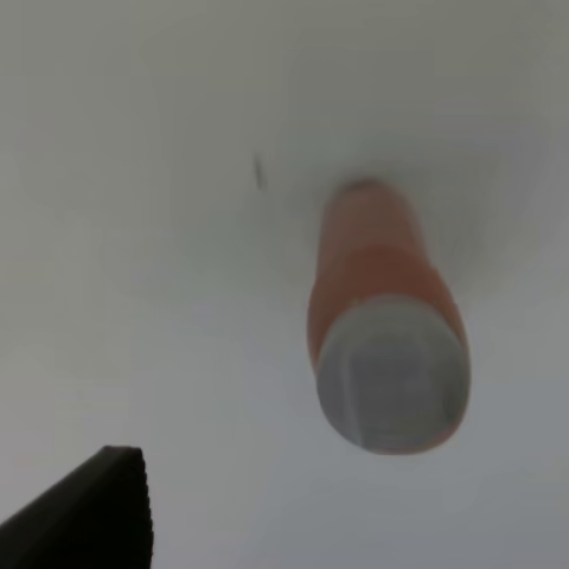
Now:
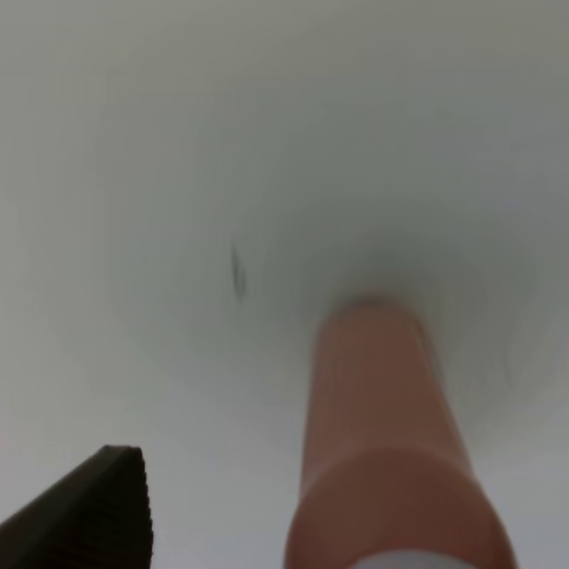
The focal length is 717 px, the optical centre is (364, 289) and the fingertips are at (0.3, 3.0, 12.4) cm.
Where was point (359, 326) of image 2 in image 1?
[357, 198]
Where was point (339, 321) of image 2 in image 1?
[341, 200]
